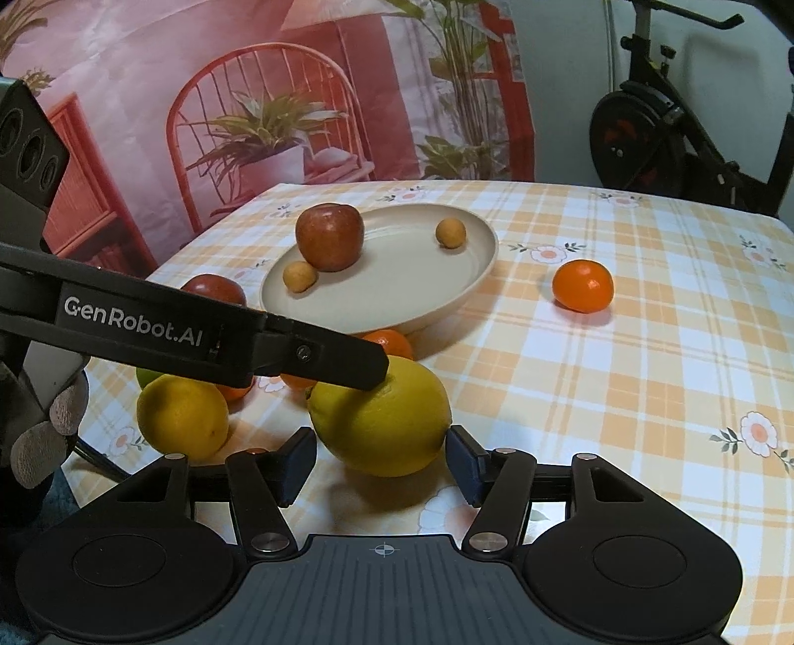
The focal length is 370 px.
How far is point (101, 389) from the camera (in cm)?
30.7
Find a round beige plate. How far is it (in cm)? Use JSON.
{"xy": [403, 283], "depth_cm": 29.1}
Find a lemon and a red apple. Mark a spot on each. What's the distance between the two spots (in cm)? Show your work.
Lemon: pixel (387, 430), depth ≈ 12.9 cm
Red apple: pixel (329, 231), depth ≈ 29.4 cm
Offset in the image plane ≈ 13.2 cm
Depth offset = 29.4 - 12.9 = 16.5 cm
Total distance = √(offset in the image plane² + depth offset²) = √(13.2² + 16.5²) = 21.1 cm
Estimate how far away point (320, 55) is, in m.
0.582
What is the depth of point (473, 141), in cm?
82.5
